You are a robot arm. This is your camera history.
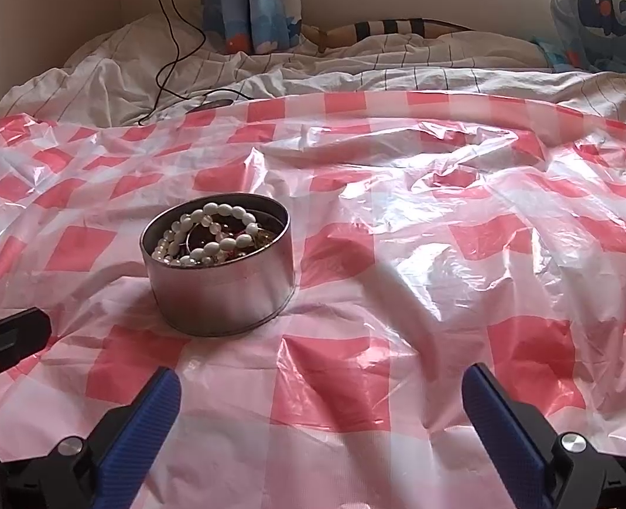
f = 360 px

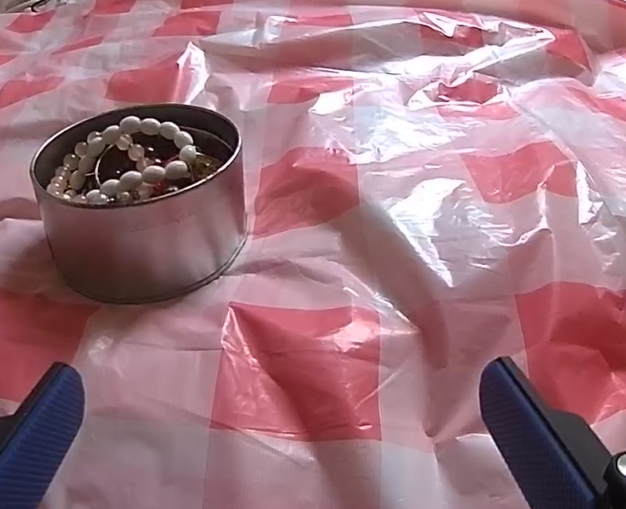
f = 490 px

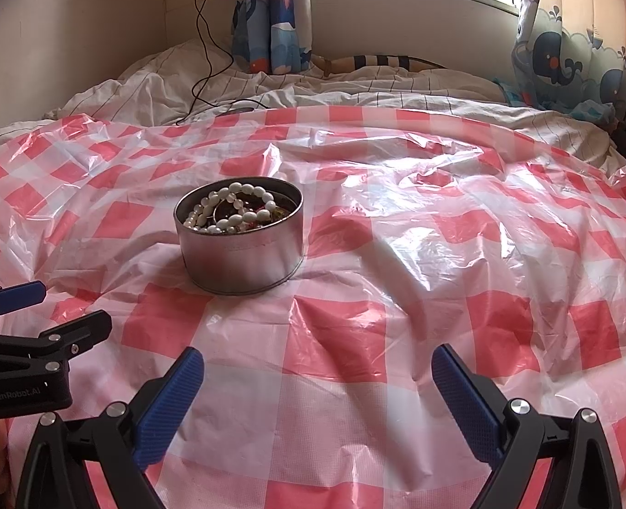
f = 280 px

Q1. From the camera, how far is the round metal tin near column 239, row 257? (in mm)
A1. approximately 174 mm

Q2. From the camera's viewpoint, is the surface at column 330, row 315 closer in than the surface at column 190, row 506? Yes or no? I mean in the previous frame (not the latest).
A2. no

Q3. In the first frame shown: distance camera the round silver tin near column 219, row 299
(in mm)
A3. approximately 193 mm

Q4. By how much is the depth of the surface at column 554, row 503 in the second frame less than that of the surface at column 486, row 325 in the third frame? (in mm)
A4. 66 mm

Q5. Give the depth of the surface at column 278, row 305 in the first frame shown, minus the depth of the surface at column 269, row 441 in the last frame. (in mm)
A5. 106 mm

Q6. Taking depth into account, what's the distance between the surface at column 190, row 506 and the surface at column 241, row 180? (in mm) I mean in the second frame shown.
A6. approximately 134 mm

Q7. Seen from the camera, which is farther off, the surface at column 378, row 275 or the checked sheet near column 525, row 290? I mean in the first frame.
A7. the surface at column 378, row 275

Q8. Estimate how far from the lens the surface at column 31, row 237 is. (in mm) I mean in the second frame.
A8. approximately 219 mm

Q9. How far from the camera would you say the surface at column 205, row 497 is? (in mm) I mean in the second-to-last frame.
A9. approximately 134 mm

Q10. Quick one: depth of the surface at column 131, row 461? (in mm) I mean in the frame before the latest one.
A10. approximately 139 mm

